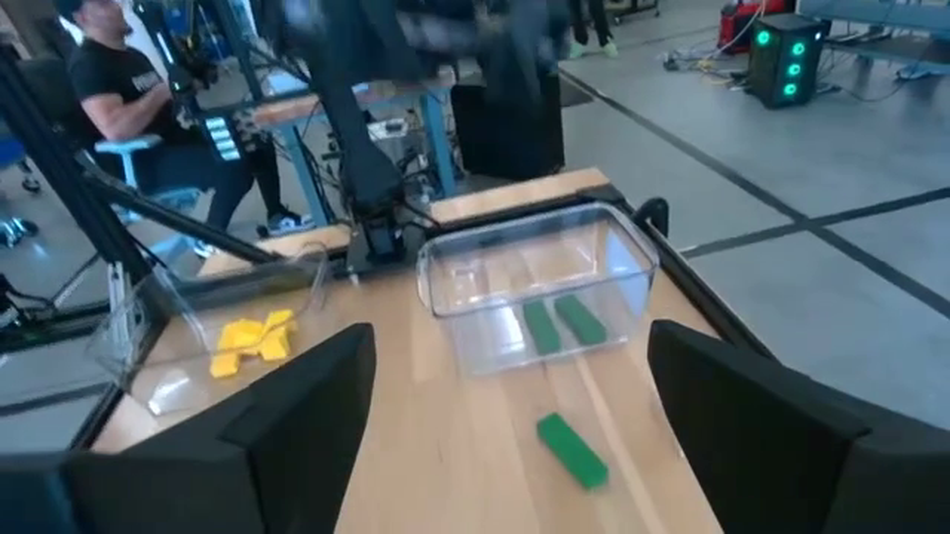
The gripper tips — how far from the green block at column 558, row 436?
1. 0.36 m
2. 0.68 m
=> 1
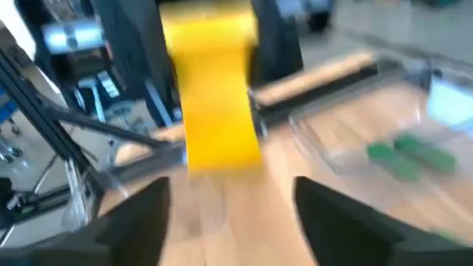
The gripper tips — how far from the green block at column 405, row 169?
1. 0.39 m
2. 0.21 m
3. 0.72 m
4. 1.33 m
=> 1
